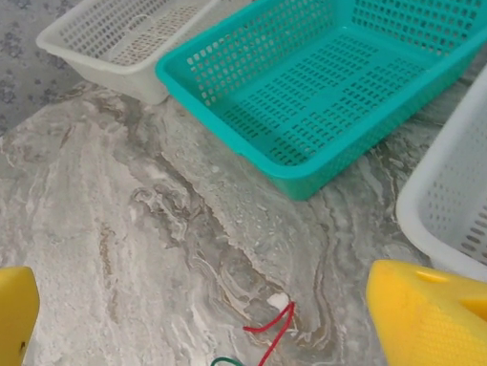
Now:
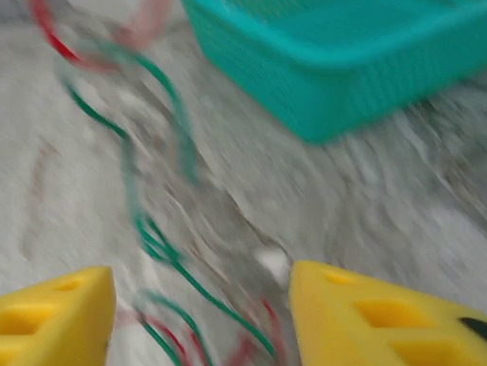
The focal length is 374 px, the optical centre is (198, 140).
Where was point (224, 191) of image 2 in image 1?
[239, 249]
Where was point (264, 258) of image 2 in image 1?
[272, 299]
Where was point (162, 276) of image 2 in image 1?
[208, 323]
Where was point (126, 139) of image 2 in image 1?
[160, 212]
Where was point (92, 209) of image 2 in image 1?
[150, 278]
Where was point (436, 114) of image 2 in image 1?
[389, 153]
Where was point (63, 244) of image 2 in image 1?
[137, 308]
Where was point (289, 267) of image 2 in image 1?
[289, 304]
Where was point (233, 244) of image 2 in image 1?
[250, 292]
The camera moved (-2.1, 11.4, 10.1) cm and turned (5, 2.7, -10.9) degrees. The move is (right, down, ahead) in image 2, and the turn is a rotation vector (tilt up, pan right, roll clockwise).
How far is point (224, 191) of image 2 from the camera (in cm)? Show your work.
Match in image 1: (239, 249)
Lens distortion: small
With the camera's turn undone = (239, 249) rotated by (-5, -2.7, 10.9) degrees = (197, 289)
Parallax in y = 289 - 191 = 98 px
Pixels from centre = 289 - 140 = 149 px
Depth = (focal length · move down - pixels from centre · move ahead) / parallax = (374 · 11.4 - 149 · 10.1) / 98 = (4263.6 - 1504.9) / 98 = 2758.7 / 98 = 28.1 cm
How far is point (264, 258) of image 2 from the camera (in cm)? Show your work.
Match in image 1: (272, 299)
Lens distortion: small
With the camera's turn undone = (272, 299) rotated by (-5, -2.7, 10.9) degrees = (221, 348)
Parallax in y = 348 - 258 = 90 px
Pixels from centre = 348 - 140 = 208 px
Depth = (focal length · move down - pixels from centre · move ahead) / parallax = (374 · 11.4 - 208 · 10.1) / 90 = (4263.6 - 2100.8) / 90 = 2162.8 / 90 = 24.0 cm
